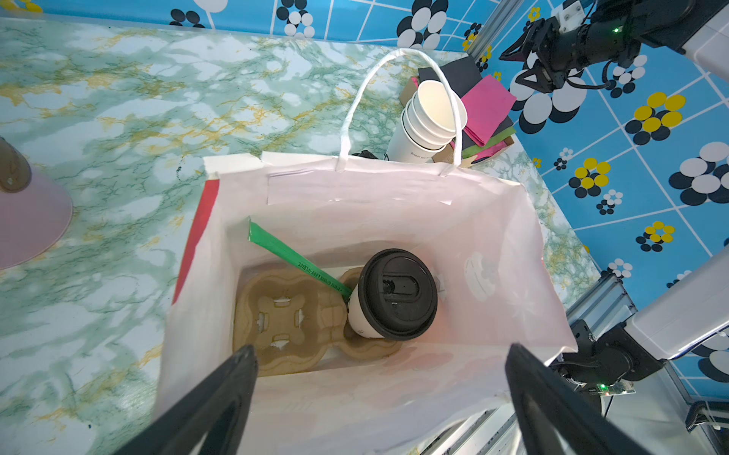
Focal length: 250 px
Would moving right or moving left take the gripper toward the round black lid at (396, 288)? -> Right
is the round black lid at (396, 288) down or up from the bag at (343, 207) in the frame -> Down
Which sideways direction should the gripper take to stay clear of the bag at (343, 207)? -> Right
